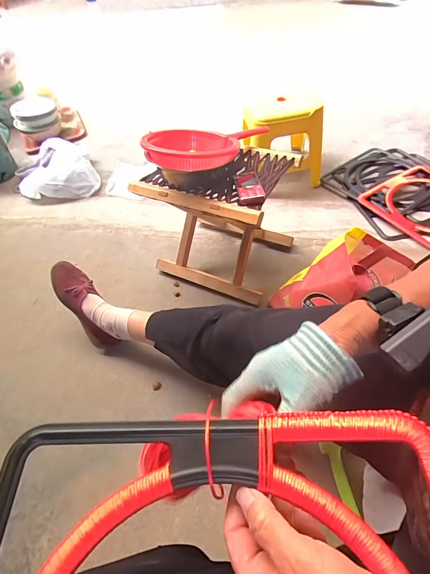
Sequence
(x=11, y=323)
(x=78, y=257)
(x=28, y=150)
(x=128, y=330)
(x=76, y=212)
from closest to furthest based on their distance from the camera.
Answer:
(x=128, y=330), (x=11, y=323), (x=78, y=257), (x=76, y=212), (x=28, y=150)

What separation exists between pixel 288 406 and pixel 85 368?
680mm

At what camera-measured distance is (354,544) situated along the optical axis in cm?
20.9

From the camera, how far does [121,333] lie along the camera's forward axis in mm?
762

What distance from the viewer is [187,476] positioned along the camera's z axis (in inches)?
9.24

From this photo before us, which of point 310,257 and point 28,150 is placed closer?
point 310,257

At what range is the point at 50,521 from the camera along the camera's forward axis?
0.62 m

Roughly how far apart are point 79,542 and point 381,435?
0.755ft

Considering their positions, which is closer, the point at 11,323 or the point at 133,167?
the point at 11,323

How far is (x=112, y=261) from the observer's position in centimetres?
103.5

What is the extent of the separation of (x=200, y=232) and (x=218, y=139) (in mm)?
362

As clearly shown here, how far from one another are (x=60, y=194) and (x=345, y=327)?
129.7 cm

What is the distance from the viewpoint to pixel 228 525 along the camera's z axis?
23.4 centimetres

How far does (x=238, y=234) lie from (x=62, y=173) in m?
0.76

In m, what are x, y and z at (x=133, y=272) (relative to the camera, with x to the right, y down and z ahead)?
(-0.258, -0.047, 0.998)

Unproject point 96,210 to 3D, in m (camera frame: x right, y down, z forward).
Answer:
(-0.458, -0.293, 1.218)

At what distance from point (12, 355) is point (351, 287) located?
0.85 metres

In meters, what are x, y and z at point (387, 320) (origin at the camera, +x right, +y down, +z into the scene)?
(0.153, 0.030, 0.280)

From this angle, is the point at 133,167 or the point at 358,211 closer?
the point at 358,211

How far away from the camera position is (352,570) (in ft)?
0.58

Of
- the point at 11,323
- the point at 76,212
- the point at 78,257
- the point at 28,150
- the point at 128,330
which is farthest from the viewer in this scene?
the point at 28,150

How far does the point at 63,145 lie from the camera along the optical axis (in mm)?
1485

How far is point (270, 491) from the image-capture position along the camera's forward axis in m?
0.23
